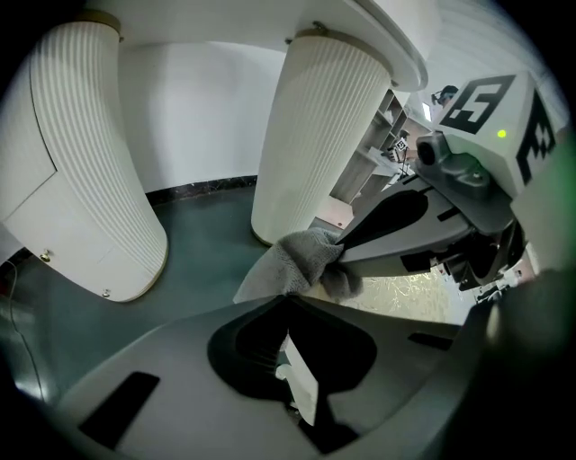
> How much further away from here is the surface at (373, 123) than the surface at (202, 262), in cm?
Approx. 47.4 cm.
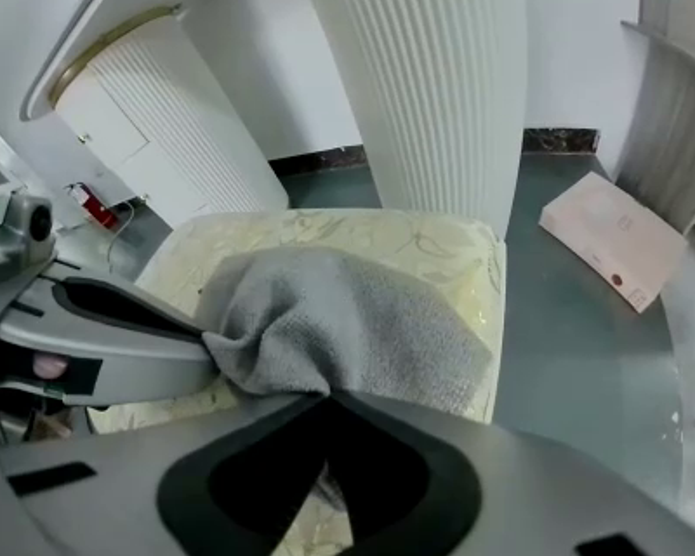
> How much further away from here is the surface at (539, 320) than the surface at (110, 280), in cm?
Approx. 36.1 cm.
